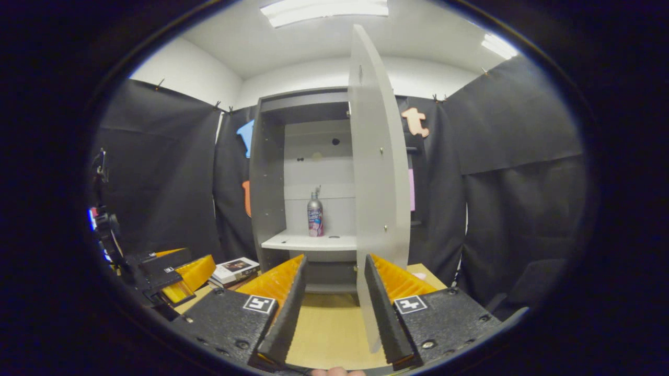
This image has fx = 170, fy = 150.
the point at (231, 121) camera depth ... 1110 millimeters
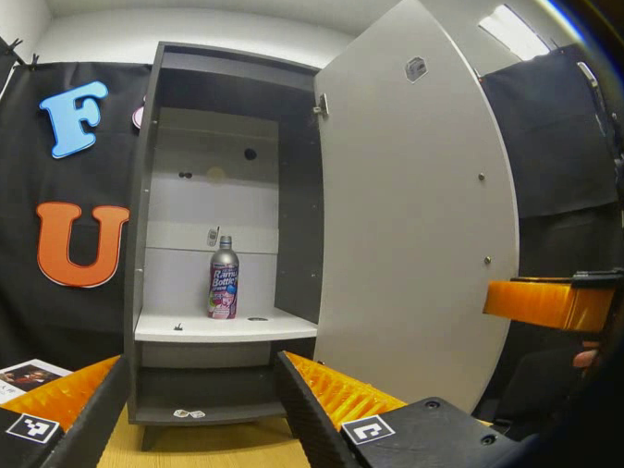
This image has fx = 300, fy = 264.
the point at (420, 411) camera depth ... 85 millimeters
